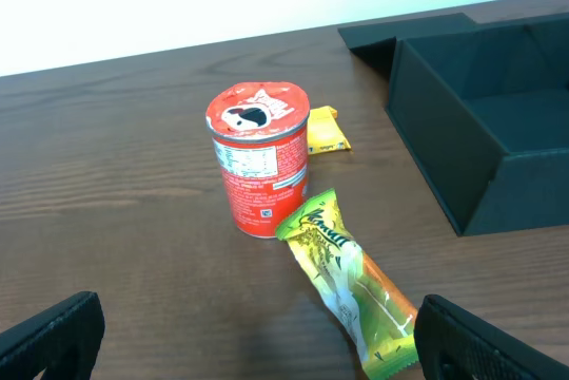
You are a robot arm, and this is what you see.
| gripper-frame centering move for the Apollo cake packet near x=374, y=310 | Right: 0.069 m, down: 0.076 m |
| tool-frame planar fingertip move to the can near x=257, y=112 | Right: 0.001 m, up: 0.019 m |
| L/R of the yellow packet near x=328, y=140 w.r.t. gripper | Right |
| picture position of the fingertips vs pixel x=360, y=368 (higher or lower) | Higher |
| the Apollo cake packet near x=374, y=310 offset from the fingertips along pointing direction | 0.075 m |
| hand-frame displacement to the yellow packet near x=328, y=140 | Right: 0.070 m, down: 0.032 m, forward: 0.252 m |
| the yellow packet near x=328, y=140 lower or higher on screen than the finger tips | Higher |
